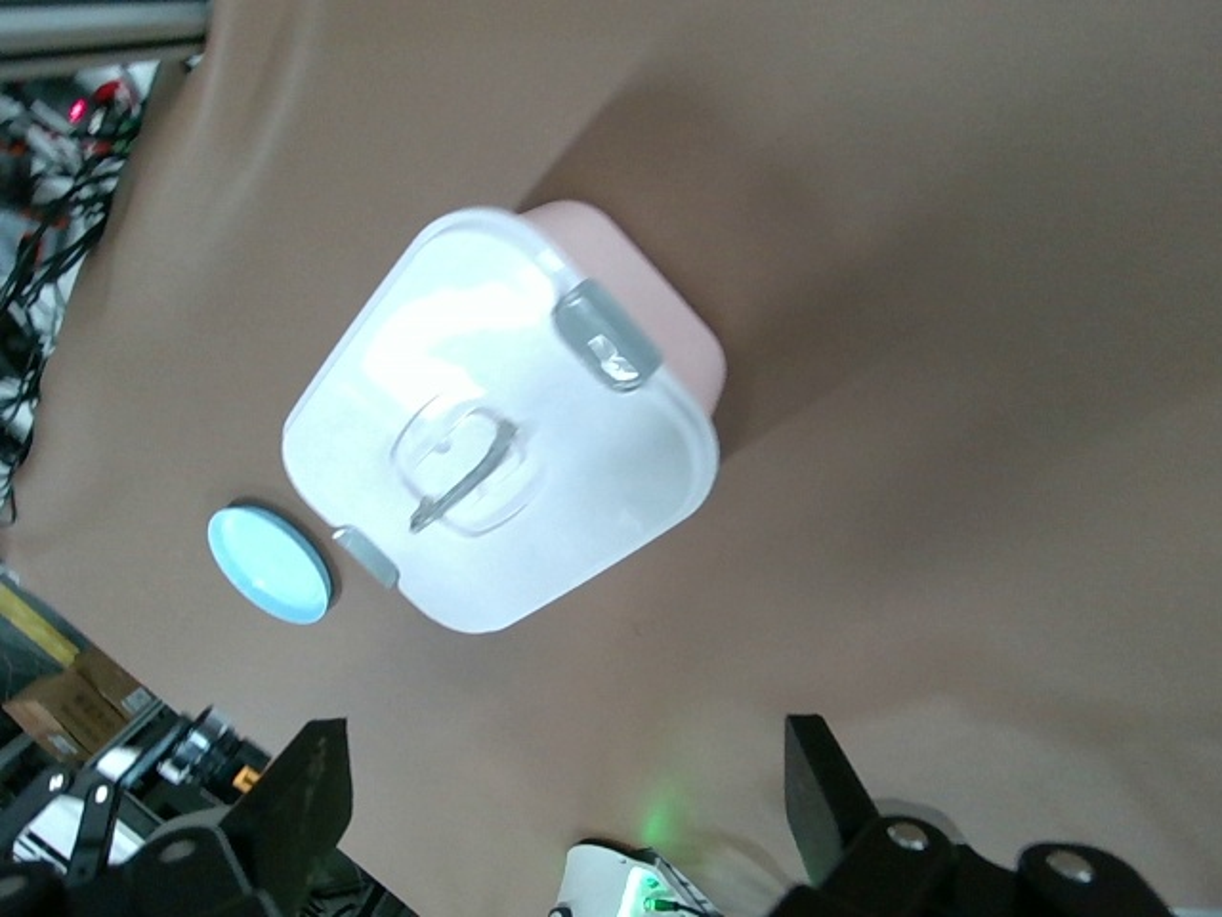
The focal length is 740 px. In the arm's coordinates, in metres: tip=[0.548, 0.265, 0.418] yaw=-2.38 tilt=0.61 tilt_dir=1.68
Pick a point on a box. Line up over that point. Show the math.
Box: pixel (575, 518)
Where the gripper would land: (842, 221)
Offset right in the picture: about -0.129 m
Offset up in the picture: about -0.174 m
Picture right, in the arm's axes = (cos(yaw), sin(yaw)) = (cos(-2.38), sin(-2.38)) = (-0.724, -0.690)
Picture up, in the arm's axes = (-sin(yaw), cos(yaw)) = (0.690, -0.724)
Move = offset right * picture right + offset up * picture up = -0.129 * (-0.724, -0.690) + (-0.174) * (0.690, -0.724) = (-0.027, 0.215) m
Goal = tip + move = (0.548, 0.265) + (-0.027, 0.215) = (0.521, 0.480) m
Distance to move = sqrt((-0.027)^2 + 0.215^2) = 0.217 m
Lined up already (within 0.02 m)? 0.217 >= 0.02, so no
